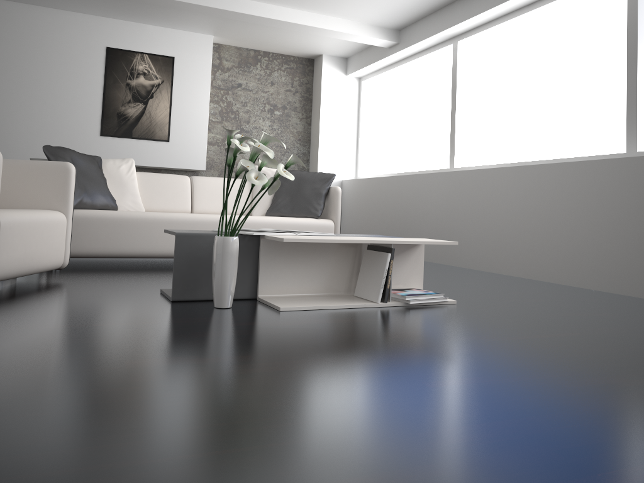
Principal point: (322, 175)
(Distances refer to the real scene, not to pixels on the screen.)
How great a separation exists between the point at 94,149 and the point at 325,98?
2894 millimetres

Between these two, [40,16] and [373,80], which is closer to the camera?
[40,16]

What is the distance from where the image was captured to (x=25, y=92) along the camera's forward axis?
5828mm

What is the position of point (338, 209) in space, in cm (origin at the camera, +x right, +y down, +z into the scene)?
(13, 28, 462)

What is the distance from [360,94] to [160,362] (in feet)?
20.2

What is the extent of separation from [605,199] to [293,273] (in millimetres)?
2231

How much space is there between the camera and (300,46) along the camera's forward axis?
6.94 metres

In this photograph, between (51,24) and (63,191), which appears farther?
(51,24)

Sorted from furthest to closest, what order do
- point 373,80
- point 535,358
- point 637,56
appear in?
point 373,80 → point 637,56 → point 535,358

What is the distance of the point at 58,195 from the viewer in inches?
123

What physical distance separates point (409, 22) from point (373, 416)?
525 cm

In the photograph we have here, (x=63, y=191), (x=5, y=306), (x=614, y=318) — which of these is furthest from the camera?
(x=63, y=191)

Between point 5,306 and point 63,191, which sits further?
point 63,191

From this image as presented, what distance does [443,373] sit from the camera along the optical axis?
5.10ft

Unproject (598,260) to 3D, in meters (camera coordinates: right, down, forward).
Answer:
(1.83, 0.56, 3.66)

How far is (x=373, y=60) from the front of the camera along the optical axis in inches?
264

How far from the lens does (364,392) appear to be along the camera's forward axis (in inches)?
53.6

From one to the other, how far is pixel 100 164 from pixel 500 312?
315 cm

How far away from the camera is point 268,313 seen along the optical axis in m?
2.34

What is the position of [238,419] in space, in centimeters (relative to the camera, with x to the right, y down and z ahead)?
(-17, 51, 115)

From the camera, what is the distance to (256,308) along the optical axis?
2445 millimetres

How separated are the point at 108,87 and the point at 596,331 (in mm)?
5480

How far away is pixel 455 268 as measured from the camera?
4.78 meters
